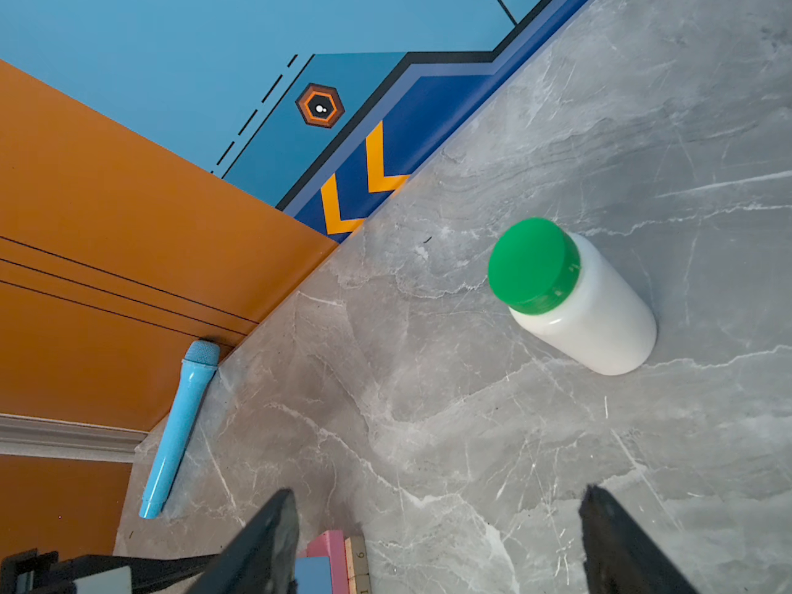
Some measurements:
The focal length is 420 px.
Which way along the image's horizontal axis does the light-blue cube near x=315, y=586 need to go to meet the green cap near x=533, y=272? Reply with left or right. right
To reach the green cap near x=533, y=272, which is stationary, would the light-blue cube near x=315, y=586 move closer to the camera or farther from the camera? closer
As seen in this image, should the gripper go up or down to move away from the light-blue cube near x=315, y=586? up
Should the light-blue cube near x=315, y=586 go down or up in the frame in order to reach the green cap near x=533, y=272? up
